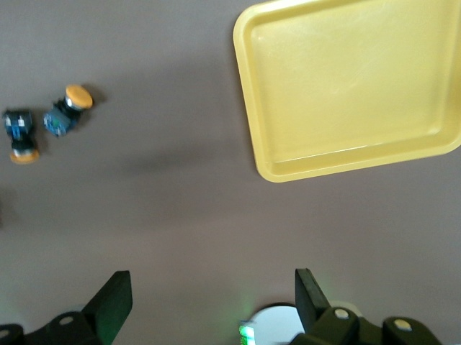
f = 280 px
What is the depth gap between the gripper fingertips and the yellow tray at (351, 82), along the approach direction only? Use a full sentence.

Along where the gripper points, the separation between its tips and the yellow tray is 27.2cm.

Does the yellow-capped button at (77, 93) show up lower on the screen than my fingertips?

No.

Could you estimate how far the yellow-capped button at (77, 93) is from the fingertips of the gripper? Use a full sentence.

The distance separating the yellow-capped button at (77, 93) from the fingertips is 37.0cm.

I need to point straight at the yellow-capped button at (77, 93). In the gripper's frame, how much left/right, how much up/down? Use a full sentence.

In the gripper frame, pointing the fingers straight at the yellow-capped button at (77, 93) calls for a shift of 21.4cm to the left and 14.8cm up.

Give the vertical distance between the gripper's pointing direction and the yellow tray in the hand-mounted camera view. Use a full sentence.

Relative to where the jaws point in the wrist view, the yellow tray is 16.7cm up.

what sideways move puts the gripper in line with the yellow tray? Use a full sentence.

The lateral offset of the yellow tray from the gripper fingertips is 19.2cm to the right.

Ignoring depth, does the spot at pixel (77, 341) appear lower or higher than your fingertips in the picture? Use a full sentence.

The spot at pixel (77, 341) is lower in the picture.

